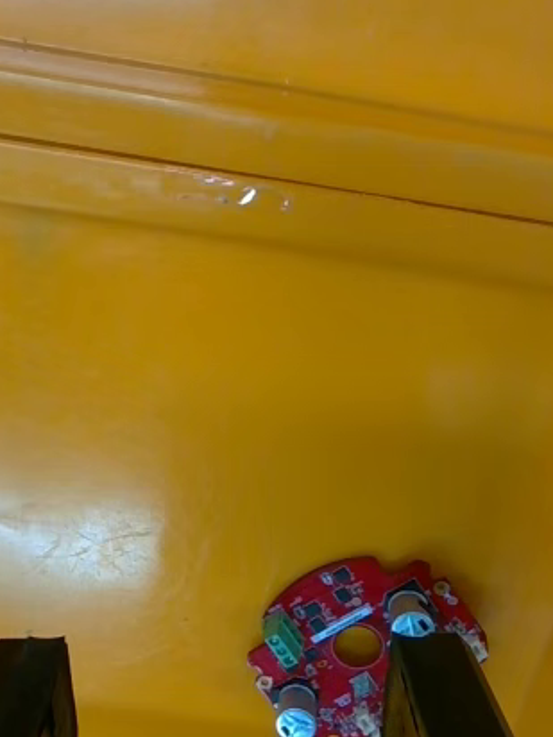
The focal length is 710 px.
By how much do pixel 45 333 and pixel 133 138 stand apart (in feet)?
0.34

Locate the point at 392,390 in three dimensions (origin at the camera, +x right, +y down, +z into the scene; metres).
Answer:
(0.042, 0.008, 0.257)

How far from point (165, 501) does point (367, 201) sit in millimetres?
153

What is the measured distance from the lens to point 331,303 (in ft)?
0.80

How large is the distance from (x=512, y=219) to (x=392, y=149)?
3.4 cm

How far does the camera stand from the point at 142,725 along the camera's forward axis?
318 mm

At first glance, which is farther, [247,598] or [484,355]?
[247,598]

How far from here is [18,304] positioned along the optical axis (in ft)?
0.79

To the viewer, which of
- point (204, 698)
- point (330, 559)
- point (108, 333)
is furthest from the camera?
point (204, 698)

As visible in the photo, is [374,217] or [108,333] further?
[108,333]

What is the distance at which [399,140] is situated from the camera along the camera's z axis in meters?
0.16

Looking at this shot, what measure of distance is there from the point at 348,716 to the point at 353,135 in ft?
0.80

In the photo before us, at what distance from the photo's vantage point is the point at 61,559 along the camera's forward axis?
0.28 m

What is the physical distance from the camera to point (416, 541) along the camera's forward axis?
28.3 cm

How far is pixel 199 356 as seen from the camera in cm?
24.9

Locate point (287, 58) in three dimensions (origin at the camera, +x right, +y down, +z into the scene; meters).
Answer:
(0.003, -0.096, 0.213)

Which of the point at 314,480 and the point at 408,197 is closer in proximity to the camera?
the point at 408,197

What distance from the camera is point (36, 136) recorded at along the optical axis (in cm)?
15.9

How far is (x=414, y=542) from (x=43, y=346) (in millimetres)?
160

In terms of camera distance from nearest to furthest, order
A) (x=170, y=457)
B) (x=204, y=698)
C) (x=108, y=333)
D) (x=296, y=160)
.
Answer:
(x=296, y=160), (x=108, y=333), (x=170, y=457), (x=204, y=698)

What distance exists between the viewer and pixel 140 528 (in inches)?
10.90

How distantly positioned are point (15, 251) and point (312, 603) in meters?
0.18

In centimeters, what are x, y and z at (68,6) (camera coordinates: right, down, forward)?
(-6.4, -11.1, 20.5)
